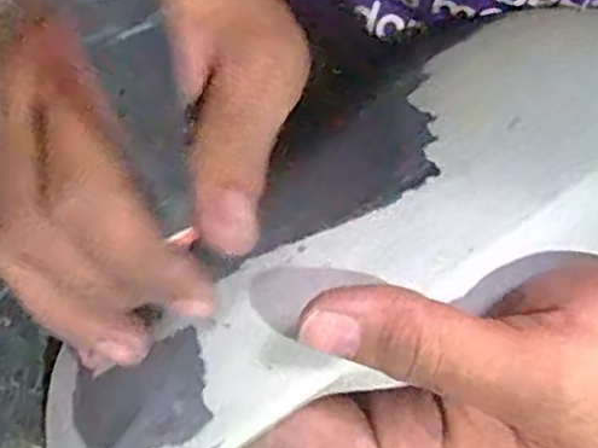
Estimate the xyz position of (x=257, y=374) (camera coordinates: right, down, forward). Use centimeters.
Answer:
(-1.1, 4.1, 21.3)

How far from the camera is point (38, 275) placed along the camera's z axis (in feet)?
0.677

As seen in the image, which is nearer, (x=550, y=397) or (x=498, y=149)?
(x=550, y=397)

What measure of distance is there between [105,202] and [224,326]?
5.5 centimetres

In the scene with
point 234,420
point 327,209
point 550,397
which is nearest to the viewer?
point 550,397

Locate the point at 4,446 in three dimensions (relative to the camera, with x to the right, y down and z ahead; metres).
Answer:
(-0.099, 0.075, 0.264)

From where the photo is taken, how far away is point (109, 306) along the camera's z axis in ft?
0.683

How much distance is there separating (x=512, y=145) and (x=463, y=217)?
0.031 metres

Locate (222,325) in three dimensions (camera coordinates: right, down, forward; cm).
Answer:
(-2.2, 2.9, 22.1)

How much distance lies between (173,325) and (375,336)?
6.3cm

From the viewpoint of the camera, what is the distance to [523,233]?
0.726 feet

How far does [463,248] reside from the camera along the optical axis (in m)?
0.220

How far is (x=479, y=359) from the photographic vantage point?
0.191 metres

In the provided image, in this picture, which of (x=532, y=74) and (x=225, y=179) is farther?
(x=532, y=74)

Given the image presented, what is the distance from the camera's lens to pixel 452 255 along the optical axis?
0.720 ft

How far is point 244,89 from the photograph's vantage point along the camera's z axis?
21.3 cm

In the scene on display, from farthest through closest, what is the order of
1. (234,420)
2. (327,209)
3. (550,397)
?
(327,209)
(234,420)
(550,397)

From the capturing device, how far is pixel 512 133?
0.239 meters

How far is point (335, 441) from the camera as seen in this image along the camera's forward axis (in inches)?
8.47

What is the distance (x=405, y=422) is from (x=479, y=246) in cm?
5.3

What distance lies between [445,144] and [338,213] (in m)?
0.040

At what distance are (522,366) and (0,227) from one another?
13.8 centimetres

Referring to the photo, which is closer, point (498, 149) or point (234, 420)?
point (234, 420)
